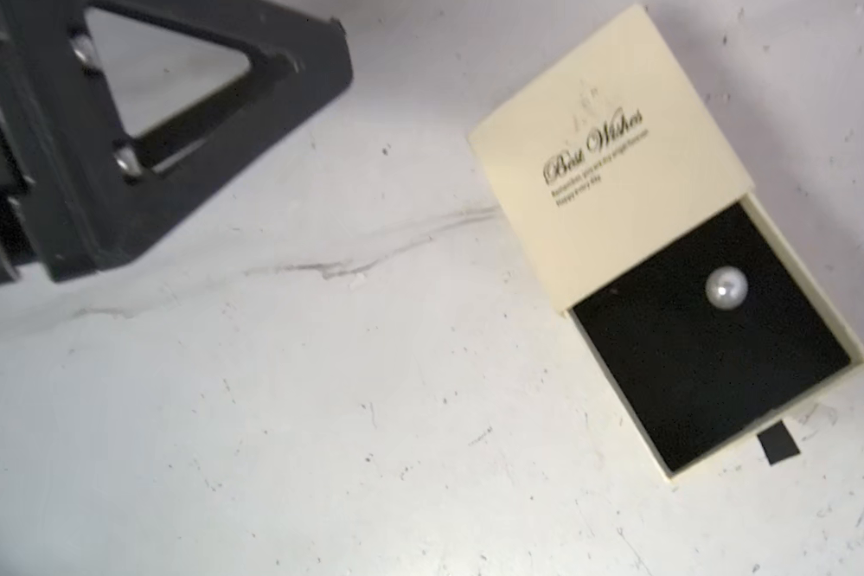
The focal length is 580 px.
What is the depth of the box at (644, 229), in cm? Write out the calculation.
Physical span ≈ 14.6 cm
Edges: (544, 74), (771, 423)
Span in pixels = √((771 - 544)² + (423 - 74)²) = 416 px
Depth = focal length · physical span / span in pixels = 580 · 14.6 / 416 = 20.4 cm
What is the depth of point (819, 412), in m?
0.22
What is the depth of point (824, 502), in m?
0.21
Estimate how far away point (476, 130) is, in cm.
22.9
